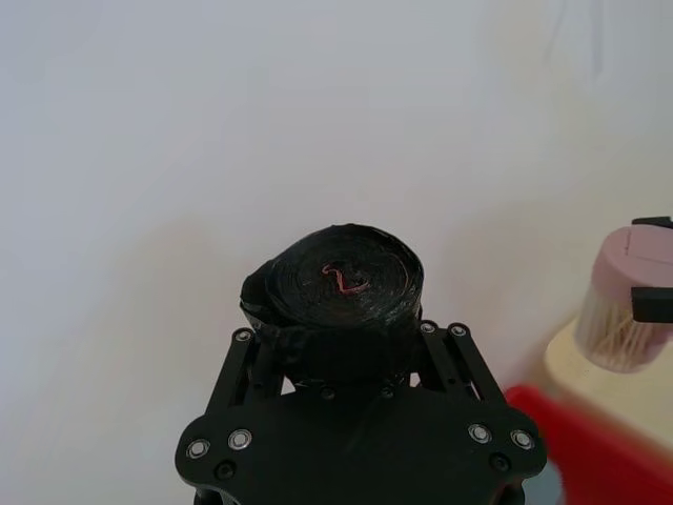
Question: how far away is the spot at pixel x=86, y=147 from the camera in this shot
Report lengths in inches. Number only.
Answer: 9.1

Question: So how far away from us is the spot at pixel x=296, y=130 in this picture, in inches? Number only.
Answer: 11.3

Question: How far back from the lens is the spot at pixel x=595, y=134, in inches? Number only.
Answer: 17.2

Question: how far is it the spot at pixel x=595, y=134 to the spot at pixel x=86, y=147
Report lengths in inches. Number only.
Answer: 18.6

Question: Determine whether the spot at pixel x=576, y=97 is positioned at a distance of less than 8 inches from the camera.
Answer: no

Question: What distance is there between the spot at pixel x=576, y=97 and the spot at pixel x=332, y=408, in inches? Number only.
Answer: 17.0

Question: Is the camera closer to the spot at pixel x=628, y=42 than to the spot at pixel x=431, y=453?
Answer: no

